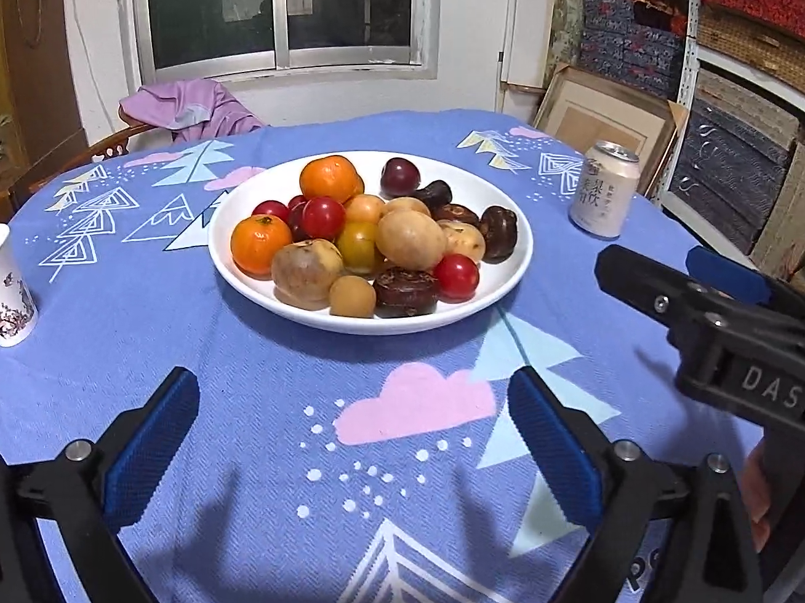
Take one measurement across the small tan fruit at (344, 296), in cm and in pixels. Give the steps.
Real size ≈ 2.8 cm
Edge pixels: (328, 296), (375, 296)
Size in pixels = 375 − 328 = 47 px
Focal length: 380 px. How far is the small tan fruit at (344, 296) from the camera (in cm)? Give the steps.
Depth = focal length × real size ÷ size in pixels = 380 × 2.8 ÷ 47 = 22.6 cm
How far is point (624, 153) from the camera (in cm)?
30.1
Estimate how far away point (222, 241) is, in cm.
27.3
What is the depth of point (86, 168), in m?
0.504
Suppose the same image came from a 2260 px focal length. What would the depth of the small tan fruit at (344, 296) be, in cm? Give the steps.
Depth = focal length × real size ÷ size in pixels = 2260 × 2.8 ÷ 47 = 134.6 cm
